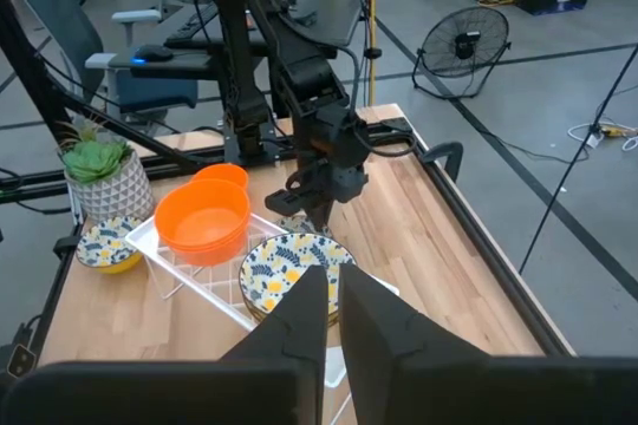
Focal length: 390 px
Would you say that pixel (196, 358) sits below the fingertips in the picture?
yes
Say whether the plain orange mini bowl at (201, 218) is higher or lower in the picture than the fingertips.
higher
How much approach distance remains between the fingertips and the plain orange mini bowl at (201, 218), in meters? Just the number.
0.392
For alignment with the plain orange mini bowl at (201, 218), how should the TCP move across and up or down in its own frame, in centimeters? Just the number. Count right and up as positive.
[-14.1, -13.4]
